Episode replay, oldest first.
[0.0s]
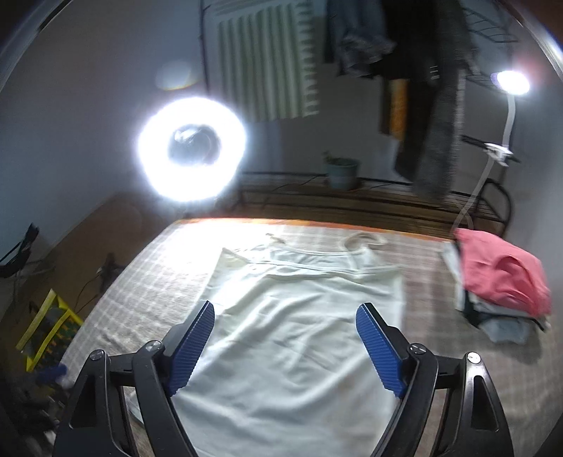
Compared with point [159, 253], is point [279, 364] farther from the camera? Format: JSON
{"estimate": false}
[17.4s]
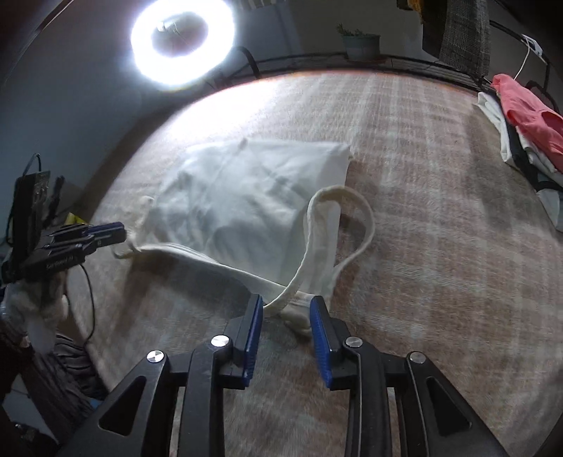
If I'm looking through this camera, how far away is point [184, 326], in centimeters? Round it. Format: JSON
{"estimate_cm": 15}
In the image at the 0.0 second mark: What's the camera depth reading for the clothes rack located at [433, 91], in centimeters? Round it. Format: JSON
{"estimate_cm": 42}
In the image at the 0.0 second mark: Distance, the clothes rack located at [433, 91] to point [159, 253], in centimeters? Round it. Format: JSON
{"estimate_cm": 93}
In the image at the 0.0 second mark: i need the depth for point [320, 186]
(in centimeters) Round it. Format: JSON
{"estimate_cm": 94}
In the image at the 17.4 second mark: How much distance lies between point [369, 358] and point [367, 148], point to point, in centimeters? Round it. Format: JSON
{"estimate_cm": 19}
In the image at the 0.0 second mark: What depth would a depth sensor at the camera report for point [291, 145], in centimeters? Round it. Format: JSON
{"estimate_cm": 132}
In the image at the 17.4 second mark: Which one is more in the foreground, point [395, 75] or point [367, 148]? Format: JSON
{"estimate": "point [367, 148]"}
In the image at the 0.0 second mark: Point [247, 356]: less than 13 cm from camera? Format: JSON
{"estimate": false}
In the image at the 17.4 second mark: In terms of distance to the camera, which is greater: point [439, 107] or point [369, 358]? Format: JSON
{"estimate": "point [439, 107]"}
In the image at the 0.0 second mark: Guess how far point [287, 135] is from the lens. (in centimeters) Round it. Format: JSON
{"estimate_cm": 129}
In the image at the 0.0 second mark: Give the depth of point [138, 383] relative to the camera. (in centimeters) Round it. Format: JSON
{"estimate_cm": 5}
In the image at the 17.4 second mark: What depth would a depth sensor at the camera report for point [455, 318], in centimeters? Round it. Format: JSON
{"estimate_cm": 10}
